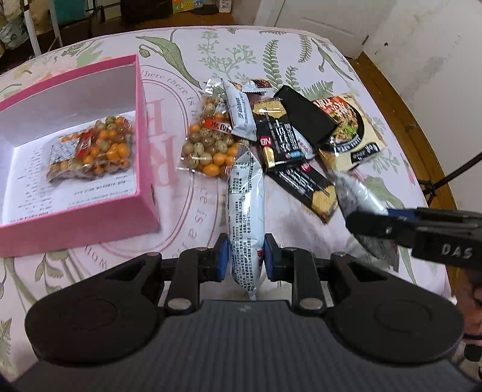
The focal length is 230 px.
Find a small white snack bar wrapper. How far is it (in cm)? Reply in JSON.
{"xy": [245, 196], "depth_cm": 14.3}
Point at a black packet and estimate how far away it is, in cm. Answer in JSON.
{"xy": [303, 183], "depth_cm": 31.5}
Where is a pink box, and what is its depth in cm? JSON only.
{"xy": [84, 214], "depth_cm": 15.2}
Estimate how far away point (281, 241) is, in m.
0.288
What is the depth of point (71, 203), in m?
0.240
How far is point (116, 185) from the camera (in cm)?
26.6
